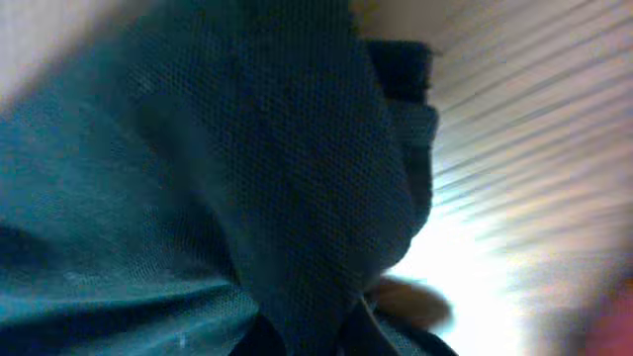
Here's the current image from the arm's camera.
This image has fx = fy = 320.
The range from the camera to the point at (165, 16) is 7.2 centimeters.
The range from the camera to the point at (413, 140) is 8.2 centimeters.
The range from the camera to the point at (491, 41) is 7.4 centimeters.
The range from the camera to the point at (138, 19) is 7.3 centimeters.
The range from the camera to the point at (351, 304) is 7.0 centimeters.
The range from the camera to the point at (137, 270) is 9.9 centimeters.
